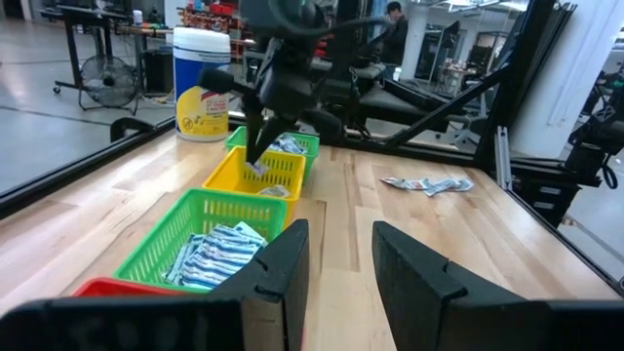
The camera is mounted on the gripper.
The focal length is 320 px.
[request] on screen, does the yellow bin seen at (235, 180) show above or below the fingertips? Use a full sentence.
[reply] The yellow bin seen at (235, 180) appears above the fingertips in the camera image.
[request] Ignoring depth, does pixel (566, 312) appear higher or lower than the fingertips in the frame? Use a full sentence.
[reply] Pixel (566, 312) is lower in the frame.
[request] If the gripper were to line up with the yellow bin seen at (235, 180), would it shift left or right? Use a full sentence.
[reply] Horizontally, the yellow bin seen at (235, 180) is offset from the gripper to the left.
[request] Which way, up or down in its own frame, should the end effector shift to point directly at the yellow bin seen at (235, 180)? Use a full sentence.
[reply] To aim directly at the yellow bin seen at (235, 180), the end effector must shift, in its own frame, down.
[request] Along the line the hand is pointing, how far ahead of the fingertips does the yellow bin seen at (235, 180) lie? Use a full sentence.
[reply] The approach depth from the fingertips to the yellow bin seen at (235, 180) is about 376 millimeters.
